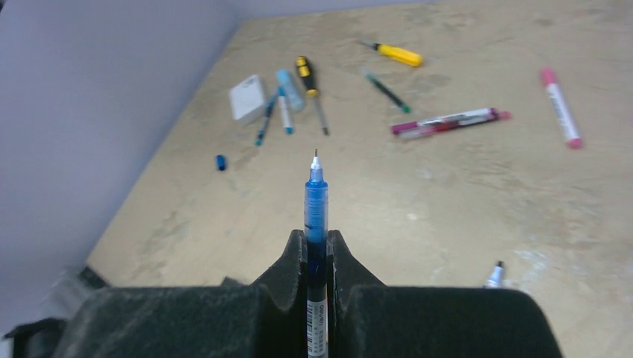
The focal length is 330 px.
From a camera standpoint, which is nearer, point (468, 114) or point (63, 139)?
point (468, 114)

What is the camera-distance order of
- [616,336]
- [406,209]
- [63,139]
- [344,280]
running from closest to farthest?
1. [344,280]
2. [616,336]
3. [406,209]
4. [63,139]

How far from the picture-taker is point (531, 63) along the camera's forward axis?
0.442 metres

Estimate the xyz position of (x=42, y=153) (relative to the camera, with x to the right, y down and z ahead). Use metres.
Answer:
(-0.525, -0.057, 0.600)

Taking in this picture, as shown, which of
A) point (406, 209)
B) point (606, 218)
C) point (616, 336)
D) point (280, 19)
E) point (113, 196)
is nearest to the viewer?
point (616, 336)

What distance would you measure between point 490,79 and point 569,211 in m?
0.214

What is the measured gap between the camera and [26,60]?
55.8cm

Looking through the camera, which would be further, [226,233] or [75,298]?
[75,298]

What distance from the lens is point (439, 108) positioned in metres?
0.473

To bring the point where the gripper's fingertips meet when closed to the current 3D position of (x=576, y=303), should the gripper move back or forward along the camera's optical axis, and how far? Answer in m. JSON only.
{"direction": "forward", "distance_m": 0.158}

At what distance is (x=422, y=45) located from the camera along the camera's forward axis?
0.544m

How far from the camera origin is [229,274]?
50.1 centimetres

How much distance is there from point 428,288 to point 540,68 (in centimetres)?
51.7

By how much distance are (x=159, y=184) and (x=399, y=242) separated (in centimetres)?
53.1

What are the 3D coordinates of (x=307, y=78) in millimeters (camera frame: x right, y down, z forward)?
(-27, -195, 600)

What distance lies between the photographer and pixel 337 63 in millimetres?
616

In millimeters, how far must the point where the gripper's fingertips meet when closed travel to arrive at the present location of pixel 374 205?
308

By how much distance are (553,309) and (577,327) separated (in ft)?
0.072

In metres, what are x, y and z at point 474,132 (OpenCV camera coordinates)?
(0.203, -0.069, 0.432)

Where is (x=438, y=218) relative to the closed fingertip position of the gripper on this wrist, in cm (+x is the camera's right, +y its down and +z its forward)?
(14.6, 1.8, 25.3)

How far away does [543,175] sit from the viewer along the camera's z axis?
0.370m

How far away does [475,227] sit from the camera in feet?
1.238

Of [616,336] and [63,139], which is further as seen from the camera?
[63,139]

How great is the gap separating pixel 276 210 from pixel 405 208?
0.205 metres

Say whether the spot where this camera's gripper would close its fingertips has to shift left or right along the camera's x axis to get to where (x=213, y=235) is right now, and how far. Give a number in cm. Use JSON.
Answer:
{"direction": "left", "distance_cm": 18.4}

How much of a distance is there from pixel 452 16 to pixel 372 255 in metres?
0.427

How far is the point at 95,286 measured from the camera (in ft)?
2.068
